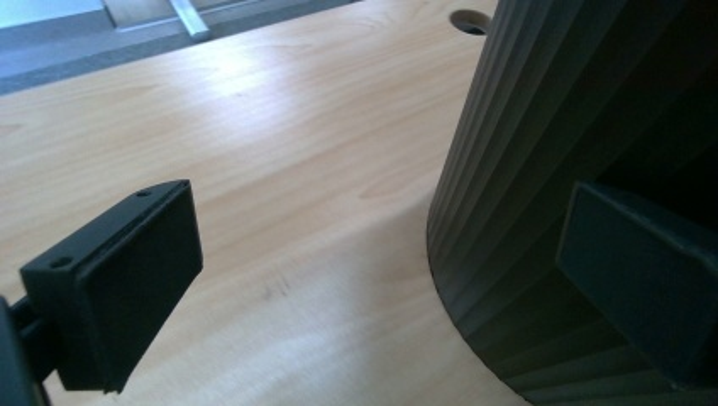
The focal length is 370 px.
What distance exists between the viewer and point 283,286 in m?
0.206

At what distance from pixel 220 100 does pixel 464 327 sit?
238 mm

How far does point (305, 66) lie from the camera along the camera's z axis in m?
0.318

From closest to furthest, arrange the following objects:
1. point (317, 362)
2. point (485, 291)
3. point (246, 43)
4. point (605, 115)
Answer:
point (605, 115) → point (485, 291) → point (317, 362) → point (246, 43)

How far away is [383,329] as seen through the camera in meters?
0.198

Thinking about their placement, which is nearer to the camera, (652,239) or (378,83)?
(652,239)

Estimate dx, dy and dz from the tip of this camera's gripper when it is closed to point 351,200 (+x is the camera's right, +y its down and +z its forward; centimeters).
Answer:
(-1.0, 0.3, 13.6)

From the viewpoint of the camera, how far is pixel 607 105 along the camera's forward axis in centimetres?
8.0

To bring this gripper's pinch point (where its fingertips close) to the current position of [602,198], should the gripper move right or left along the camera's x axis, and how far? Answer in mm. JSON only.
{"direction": "right", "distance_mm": 45}

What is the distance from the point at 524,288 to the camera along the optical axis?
134mm

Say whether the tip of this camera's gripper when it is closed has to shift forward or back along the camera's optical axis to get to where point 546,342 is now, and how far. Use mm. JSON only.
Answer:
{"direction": "forward", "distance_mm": 30}

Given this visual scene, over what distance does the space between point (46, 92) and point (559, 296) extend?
1.177 ft

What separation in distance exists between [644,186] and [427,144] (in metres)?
0.201

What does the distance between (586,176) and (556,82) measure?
24 mm

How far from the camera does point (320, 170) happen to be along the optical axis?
25.5 cm

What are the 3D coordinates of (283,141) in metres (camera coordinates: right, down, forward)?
(-0.055, -0.045, 0.268)

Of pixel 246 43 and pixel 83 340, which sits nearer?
pixel 83 340

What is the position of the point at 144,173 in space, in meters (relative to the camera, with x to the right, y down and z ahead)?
(-0.142, -0.020, 0.242)

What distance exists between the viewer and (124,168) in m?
0.243

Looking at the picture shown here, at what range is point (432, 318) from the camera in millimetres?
203

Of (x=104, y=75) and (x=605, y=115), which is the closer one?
(x=605, y=115)

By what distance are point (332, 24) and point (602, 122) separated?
32.7cm

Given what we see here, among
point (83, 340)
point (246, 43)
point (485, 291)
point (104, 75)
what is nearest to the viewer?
point (83, 340)

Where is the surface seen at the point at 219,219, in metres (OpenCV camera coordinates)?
(-0.086, 0.010, 0.227)

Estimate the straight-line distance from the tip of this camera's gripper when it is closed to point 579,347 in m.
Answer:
0.086

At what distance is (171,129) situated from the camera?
26.5 centimetres

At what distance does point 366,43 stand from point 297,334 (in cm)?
27.0
